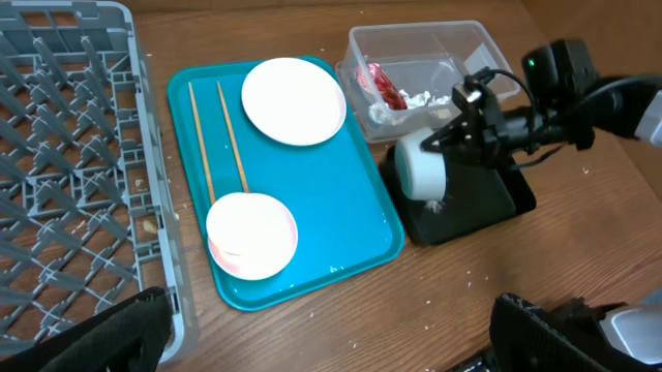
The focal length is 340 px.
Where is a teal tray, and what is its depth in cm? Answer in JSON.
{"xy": [321, 177], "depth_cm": 57.2}
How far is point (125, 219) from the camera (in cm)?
46.2
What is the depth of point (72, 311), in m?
0.404
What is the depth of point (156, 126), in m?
0.496
